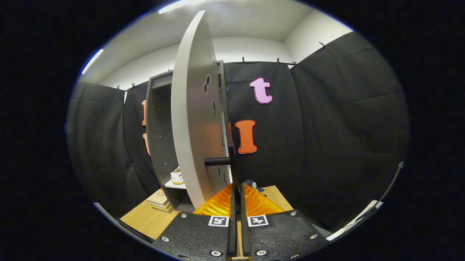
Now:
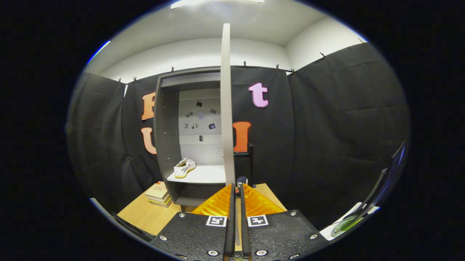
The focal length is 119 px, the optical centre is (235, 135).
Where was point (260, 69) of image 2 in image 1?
[260, 63]
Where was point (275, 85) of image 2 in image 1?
[277, 79]
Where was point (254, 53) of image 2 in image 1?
[253, 49]
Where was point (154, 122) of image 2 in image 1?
[147, 126]
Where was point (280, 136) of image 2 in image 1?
[288, 133]
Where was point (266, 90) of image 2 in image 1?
[268, 84]
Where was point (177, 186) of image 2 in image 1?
[177, 193]
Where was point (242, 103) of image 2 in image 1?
[243, 101]
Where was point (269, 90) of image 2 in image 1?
[272, 84]
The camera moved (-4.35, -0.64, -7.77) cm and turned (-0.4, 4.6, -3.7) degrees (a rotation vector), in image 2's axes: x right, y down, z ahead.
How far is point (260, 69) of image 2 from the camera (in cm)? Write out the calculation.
In image 1: (260, 63)
Lens distortion: too large to triangulate
Depth by eye ≈ 107.6 cm
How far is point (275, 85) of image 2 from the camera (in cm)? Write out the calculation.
In image 1: (277, 79)
Lens distortion: too large to triangulate
Depth by eye ≈ 109.7 cm
